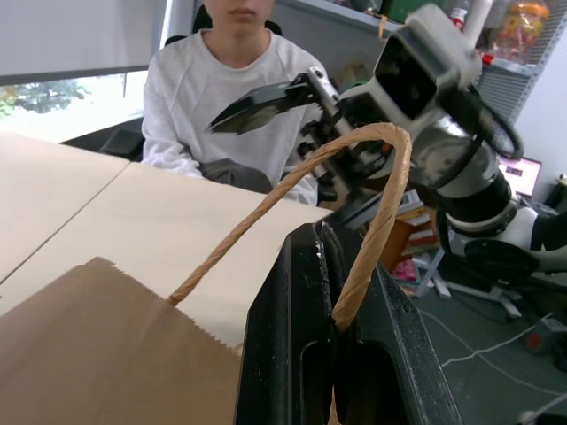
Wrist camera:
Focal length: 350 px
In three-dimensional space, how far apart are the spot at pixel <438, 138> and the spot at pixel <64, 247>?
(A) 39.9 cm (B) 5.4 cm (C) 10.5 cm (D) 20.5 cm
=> (A)
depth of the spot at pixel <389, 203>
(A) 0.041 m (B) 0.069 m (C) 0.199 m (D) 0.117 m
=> (B)
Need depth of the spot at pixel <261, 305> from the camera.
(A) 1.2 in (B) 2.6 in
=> (B)
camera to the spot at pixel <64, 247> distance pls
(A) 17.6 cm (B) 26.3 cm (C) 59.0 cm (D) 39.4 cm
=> (D)
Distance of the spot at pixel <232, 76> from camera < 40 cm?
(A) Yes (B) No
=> (B)
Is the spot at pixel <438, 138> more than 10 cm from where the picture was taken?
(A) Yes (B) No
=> (A)
